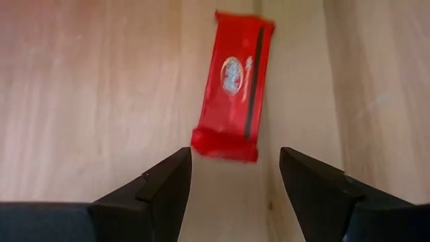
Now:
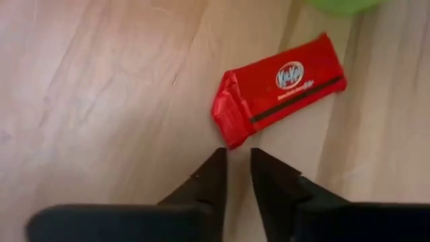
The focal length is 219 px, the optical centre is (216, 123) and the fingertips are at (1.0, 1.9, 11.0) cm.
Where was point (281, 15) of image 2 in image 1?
out of view
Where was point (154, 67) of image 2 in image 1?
[160, 82]
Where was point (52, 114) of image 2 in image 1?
[103, 144]
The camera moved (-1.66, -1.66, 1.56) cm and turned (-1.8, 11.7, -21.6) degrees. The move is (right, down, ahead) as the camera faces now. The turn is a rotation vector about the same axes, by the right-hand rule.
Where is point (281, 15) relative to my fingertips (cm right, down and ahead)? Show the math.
Match in image 1: out of view, so can't triangulate
Depth by eye ≈ 12.8 cm
Right of the camera = (x - centre x) · depth / focal length = (281 - 216) · 12.8 / 219 = 3.8 cm
Down from the camera = (y - centre y) · depth / focal length = (15 - 123) · 12.8 / 219 = -6.3 cm
From the fingertips = (right, down, depth) - fingertips = (3.8, -6.3, 12.8) - (1.0, 1.9, 11.0) = (2.8, -8.2, 1.8) cm
Would closing now pinch that exact spot? no
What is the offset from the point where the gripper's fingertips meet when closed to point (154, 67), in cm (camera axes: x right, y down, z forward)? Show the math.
Match in image 1: (160, 82)
Lens distortion: small
Corrected for the turn = (160, 82) rotated by (1.8, -11.7, 21.6) degrees = (132, 44)
Disparity in y = 44 - 67 = -23 px
Pixels from centre = 44 - 123 = -79 px
Depth = (focal length · move down - pixels from centre · move ahead) / disparity = (219 · (-1.66) - (-79) · 1.56) / (-23) = (-363.54 - (-123.24)) / (-23) = -240.3 / (-23) = 10.4 cm
Right of the camera = (x - centre x) · depth / focal length = (154 - 216) · 10.4 / 219 = -2.9 cm
Down from the camera = (y - centre y) · depth / focal length = (67 - 123) · 10.4 / 219 = -2.7 cm
From the fingertips = (right, down, depth) - fingertips = (-2.9, -2.7, 10.4) - (1.0, 1.9, 11.0) = (-3.9, -4.6, -0.6) cm
Would closing now pinch that exact spot? no
